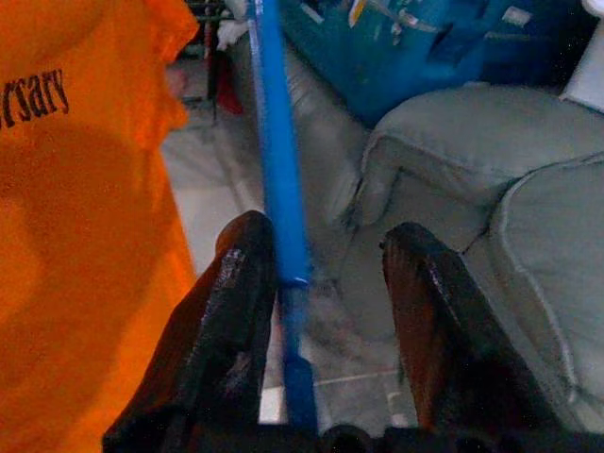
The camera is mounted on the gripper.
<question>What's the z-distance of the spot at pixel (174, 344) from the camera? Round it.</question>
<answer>6 cm</answer>
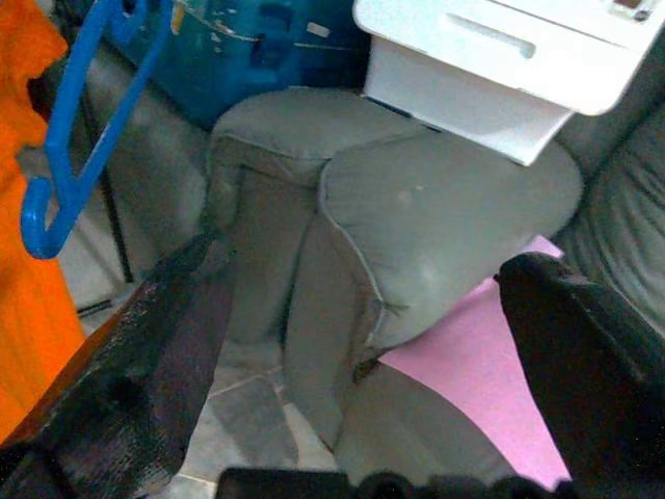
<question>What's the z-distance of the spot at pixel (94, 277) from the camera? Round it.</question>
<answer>99 cm</answer>
